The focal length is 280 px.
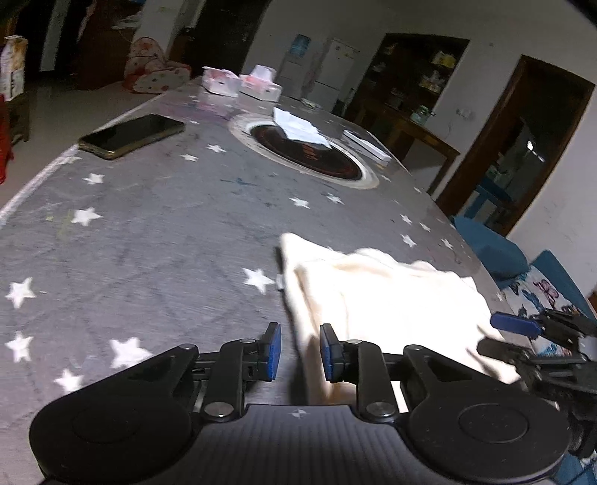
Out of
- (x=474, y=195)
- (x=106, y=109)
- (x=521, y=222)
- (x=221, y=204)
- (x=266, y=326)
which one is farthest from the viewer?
(x=474, y=195)

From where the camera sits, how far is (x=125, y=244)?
0.18m

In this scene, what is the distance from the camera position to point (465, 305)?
256 millimetres

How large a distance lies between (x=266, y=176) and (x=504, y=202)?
3.62 metres

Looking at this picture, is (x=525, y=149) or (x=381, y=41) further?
(x=381, y=41)

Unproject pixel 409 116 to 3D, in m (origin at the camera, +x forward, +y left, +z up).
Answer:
(2.794, -1.304, 1.742)

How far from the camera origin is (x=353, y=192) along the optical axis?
42.1 centimetres

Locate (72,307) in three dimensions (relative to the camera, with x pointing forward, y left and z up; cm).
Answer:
(12.7, 14.0, -2.8)

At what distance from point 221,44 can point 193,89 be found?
428.0 cm

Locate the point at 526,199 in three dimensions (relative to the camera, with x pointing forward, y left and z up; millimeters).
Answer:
(1506, -1674, 463)

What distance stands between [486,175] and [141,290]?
358.3cm

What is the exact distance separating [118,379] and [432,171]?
3014 mm

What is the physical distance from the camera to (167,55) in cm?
277.8

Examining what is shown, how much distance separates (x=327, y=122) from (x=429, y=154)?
2.30 meters

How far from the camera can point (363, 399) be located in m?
0.06

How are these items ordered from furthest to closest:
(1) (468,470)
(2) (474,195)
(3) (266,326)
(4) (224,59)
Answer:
(4) (224,59)
(2) (474,195)
(3) (266,326)
(1) (468,470)

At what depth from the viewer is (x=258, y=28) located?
3321mm

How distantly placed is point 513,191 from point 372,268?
410.5cm

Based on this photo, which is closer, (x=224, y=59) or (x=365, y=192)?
(x=365, y=192)

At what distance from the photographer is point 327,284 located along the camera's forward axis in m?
0.20

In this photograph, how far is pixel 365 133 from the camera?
3.204ft

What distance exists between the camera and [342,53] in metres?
3.48

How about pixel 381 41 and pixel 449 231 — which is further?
pixel 381 41
